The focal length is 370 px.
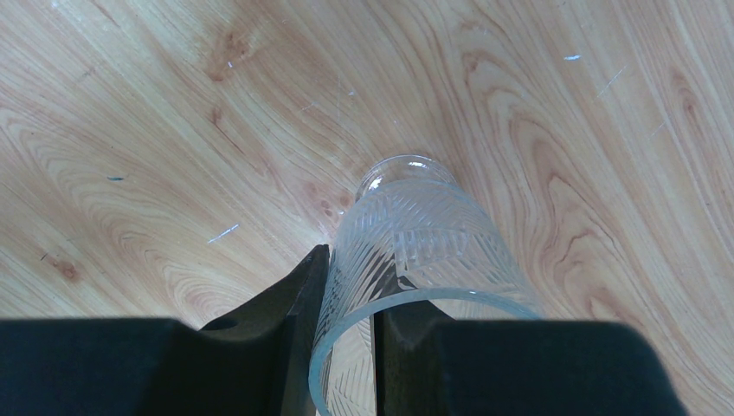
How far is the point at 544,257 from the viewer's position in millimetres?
210

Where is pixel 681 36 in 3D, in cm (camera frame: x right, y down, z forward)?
(14.2, -7.6, 16.5)

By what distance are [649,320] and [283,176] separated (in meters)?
0.23

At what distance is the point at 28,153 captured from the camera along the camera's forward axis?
19.8 centimetres

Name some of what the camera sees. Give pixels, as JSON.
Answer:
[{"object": "clear etched wine glass", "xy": [416, 235]}]

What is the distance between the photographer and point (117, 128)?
191 mm

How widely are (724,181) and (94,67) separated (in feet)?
1.05

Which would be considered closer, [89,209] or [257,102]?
[257,102]

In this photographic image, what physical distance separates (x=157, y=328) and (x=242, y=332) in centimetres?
3.2

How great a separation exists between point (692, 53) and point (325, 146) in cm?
17.4

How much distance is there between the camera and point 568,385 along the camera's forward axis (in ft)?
0.10

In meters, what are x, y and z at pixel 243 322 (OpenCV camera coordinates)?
(-0.024, 0.023, 0.073)

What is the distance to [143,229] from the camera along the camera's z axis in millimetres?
213

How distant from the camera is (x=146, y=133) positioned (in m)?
0.19

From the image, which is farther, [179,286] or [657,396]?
[179,286]

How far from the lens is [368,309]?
3.42 inches

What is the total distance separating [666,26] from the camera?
164 millimetres
